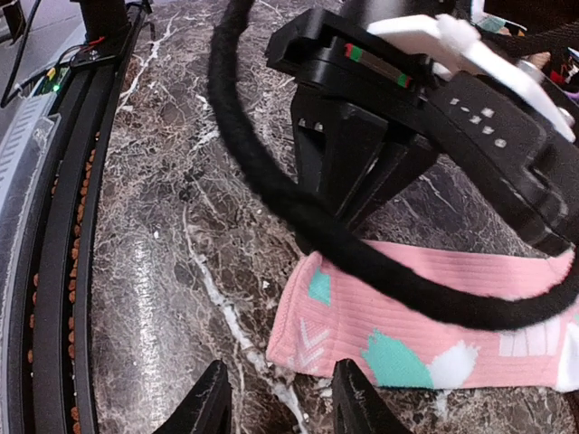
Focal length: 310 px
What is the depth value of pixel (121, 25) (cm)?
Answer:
32.5 cm.
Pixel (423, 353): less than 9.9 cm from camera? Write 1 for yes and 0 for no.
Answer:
0
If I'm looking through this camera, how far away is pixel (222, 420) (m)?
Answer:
0.084 m.
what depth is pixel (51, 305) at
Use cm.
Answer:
13.9 cm.
